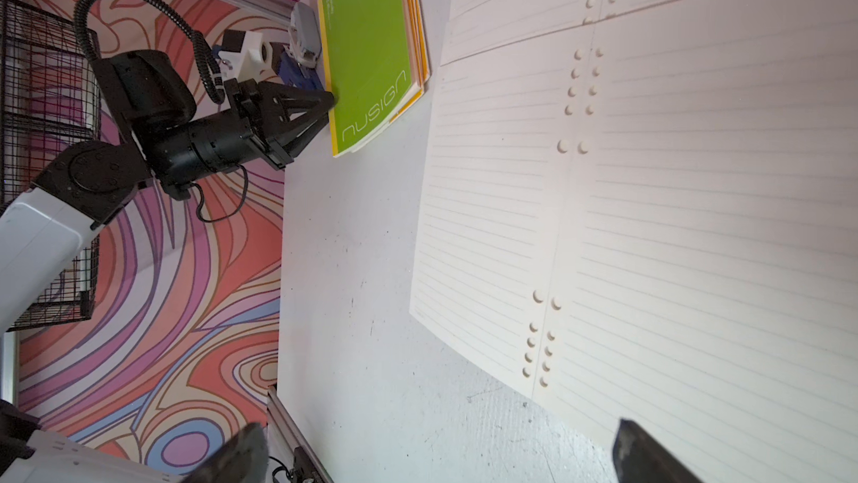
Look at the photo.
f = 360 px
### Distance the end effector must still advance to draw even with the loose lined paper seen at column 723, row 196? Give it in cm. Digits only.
8.8

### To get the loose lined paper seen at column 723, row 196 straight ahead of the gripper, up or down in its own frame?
up

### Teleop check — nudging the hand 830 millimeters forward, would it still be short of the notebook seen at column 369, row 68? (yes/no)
no

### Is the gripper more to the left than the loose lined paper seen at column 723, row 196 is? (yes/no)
yes

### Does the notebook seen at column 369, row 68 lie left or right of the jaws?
left

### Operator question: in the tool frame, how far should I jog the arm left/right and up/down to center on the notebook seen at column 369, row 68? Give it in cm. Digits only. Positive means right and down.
[-8.5, -6.8]

